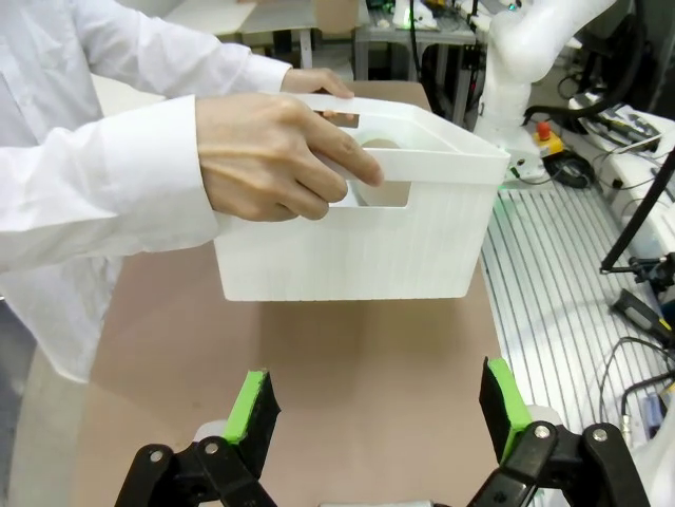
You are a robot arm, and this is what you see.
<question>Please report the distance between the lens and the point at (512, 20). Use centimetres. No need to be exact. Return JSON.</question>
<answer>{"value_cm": 59}</answer>
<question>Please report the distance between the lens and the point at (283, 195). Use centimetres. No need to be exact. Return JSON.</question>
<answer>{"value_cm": 23}</answer>
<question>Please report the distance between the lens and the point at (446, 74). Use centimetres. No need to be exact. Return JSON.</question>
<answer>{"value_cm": 209}</answer>
